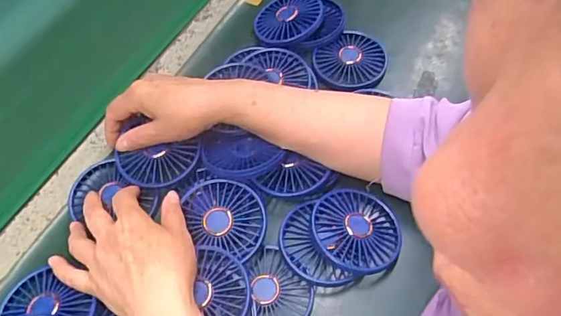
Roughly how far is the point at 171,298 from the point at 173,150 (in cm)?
17.4

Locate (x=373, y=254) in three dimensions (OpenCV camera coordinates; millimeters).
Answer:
(85, 88, 462)

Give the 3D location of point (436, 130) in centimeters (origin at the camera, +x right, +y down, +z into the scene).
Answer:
(14.1, -2.5, 45.3)

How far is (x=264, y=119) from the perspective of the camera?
46.8 centimetres

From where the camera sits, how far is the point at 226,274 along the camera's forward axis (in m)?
0.43

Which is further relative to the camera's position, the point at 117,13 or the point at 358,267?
the point at 117,13

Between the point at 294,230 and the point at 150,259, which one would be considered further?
the point at 294,230

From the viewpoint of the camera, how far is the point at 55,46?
63.1cm

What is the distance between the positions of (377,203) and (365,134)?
7.4 centimetres

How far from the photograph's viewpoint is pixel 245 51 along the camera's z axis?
0.60 meters

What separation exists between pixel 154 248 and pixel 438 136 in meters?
0.26

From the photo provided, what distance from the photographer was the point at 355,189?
0.50 metres

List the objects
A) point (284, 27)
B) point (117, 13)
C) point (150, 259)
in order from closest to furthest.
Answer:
point (150, 259)
point (284, 27)
point (117, 13)

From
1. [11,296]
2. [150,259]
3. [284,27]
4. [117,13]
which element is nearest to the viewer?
[150,259]

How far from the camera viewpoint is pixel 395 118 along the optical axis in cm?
46.5

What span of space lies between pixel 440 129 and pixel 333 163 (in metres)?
0.10

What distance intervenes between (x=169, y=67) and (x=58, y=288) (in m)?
0.28

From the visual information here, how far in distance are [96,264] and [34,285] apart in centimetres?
7.9

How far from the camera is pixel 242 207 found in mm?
474

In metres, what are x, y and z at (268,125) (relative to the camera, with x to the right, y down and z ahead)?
(-0.012, -0.030, 0.470)

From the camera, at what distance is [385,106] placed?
18.98 inches

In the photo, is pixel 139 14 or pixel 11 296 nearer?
pixel 11 296

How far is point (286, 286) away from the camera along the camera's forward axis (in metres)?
0.47
